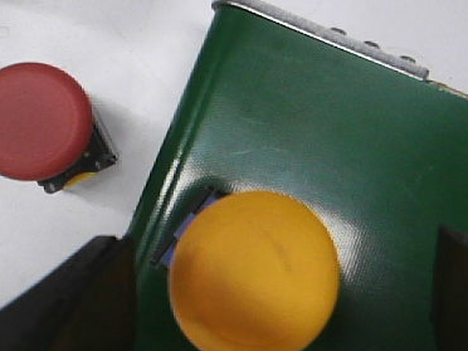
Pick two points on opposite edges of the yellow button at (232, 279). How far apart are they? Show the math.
Actual span ≈ 3.8 cm
Edge pixels: (167, 279), (340, 279)
Apparent span = 340 - 167 = 173 px
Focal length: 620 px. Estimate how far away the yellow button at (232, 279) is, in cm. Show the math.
Depth = focal length * actual span / apparent span = 620 * 3.8 / 173 = 13.6 cm
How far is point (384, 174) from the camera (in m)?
0.217
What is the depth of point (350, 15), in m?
0.297
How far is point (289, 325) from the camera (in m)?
0.130
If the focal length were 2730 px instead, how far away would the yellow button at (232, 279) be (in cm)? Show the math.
Depth = focal length * actual span / apparent span = 2730 * 3.8 / 173 = 60.0 cm
